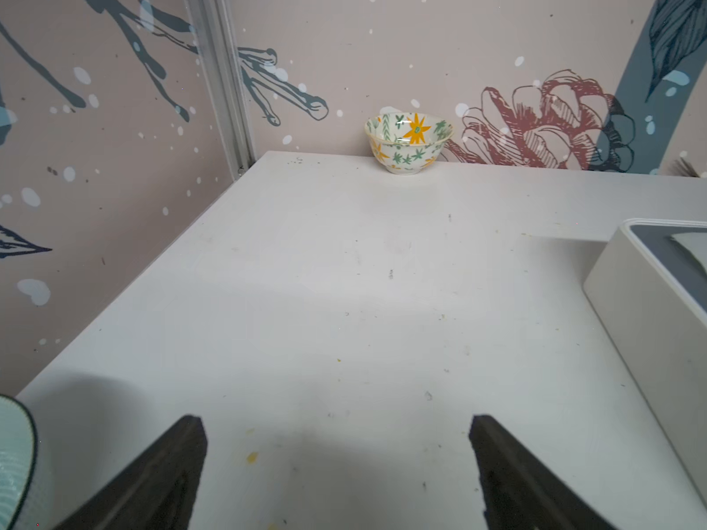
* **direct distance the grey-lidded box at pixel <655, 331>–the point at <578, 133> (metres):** 0.355
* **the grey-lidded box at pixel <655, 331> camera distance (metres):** 0.192
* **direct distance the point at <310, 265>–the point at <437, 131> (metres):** 0.283
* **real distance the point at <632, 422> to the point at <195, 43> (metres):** 0.582
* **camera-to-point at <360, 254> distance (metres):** 0.301
